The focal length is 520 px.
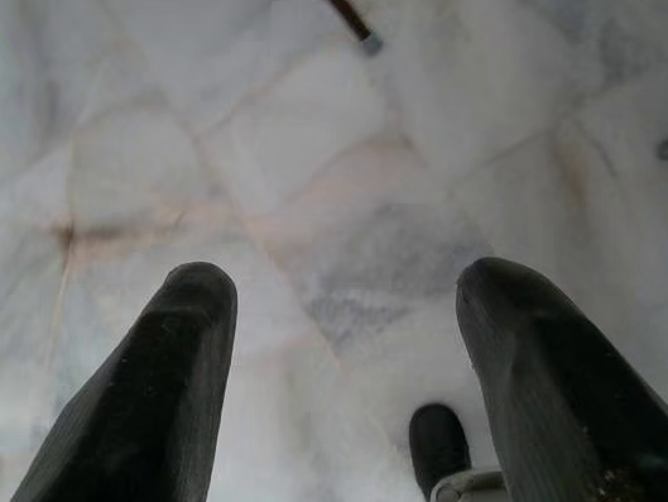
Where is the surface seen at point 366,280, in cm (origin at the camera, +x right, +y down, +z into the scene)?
(4.3, 3.9, 68.5)

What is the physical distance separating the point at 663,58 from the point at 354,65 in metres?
0.475

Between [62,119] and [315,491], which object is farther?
[62,119]

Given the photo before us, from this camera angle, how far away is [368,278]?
2.250ft

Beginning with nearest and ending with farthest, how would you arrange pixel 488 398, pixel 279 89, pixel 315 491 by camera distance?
pixel 488 398 < pixel 315 491 < pixel 279 89

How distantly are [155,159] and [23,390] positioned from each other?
0.366 meters

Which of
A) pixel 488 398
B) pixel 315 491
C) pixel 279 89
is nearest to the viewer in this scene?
pixel 488 398

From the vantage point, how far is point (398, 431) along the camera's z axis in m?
0.649

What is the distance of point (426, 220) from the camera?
69.7 centimetres

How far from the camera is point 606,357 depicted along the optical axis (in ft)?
0.219

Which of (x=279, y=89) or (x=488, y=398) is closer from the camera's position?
(x=488, y=398)

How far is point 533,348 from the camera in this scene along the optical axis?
7.1 cm

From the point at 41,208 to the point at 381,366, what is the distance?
1.756 ft

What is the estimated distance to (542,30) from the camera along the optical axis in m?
0.777

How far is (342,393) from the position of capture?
25.97 inches

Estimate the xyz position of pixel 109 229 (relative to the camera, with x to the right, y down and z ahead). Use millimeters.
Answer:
(-316, -30, 715)

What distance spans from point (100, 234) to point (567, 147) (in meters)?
0.661

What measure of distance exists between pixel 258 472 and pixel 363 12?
2.134ft

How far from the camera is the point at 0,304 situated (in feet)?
2.316

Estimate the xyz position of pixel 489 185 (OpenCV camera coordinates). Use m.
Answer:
(0.209, -0.088, 0.705)

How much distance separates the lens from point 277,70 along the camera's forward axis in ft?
2.452

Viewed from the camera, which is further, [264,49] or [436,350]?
[264,49]

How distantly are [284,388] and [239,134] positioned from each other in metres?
0.356
